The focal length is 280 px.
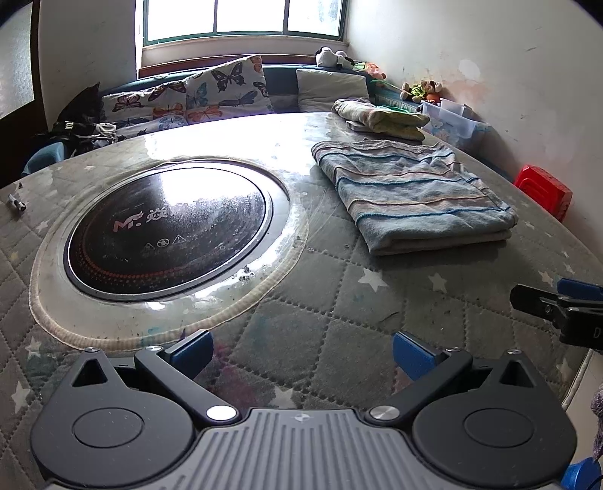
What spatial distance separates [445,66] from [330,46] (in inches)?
54.50

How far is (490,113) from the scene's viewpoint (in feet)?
4.425

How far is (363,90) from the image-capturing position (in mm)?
1895

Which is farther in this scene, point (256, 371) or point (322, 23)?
point (322, 23)

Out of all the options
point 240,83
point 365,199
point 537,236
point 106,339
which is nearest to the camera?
point 106,339

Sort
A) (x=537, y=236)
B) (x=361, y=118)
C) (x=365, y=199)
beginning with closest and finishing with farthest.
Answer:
(x=365, y=199) → (x=537, y=236) → (x=361, y=118)

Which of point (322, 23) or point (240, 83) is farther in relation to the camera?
point (322, 23)

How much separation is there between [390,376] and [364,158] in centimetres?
27.1

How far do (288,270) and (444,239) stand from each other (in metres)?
0.151

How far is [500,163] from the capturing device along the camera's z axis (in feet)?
4.638

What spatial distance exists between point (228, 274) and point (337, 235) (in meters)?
0.105

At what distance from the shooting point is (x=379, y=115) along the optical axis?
48.8 centimetres

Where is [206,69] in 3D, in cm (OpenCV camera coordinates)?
(-68.6, -137.5, 152.8)

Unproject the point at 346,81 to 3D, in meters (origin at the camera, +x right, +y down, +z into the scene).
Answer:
(0.325, -1.426, 1.821)

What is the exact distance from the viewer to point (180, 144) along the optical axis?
42.1 centimetres

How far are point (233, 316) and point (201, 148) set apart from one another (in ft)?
1.095

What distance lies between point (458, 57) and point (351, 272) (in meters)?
2.161

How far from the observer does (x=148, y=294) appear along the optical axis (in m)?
0.190

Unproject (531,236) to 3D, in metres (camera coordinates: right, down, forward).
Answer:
(0.324, -0.041, 0.300)

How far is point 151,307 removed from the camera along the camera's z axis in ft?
0.594

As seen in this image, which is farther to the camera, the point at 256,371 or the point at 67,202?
the point at 67,202

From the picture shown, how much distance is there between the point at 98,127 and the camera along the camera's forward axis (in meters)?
1.089

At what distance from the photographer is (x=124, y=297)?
185 mm
